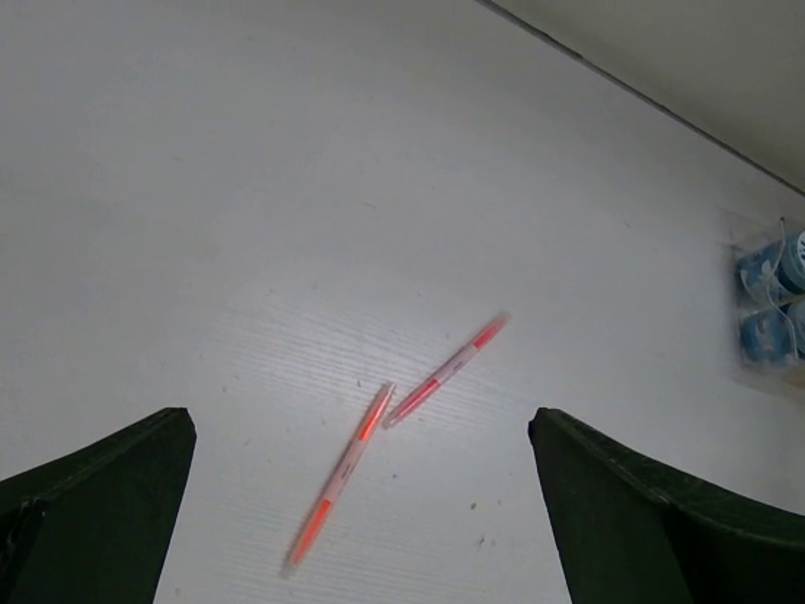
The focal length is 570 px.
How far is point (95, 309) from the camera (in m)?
0.361
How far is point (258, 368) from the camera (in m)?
0.396
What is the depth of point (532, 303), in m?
0.511
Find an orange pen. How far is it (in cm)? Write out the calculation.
Pixel: (353, 454)
Endpoints: (288, 571), (390, 383)
Span in pixels = √((390 - 288)² + (571 - 383)²) = 214 px
Actual span ≈ 15.1 cm
Depth = focal length × actual span / span in pixels = 570 × 15.1 / 214 = 40.2 cm
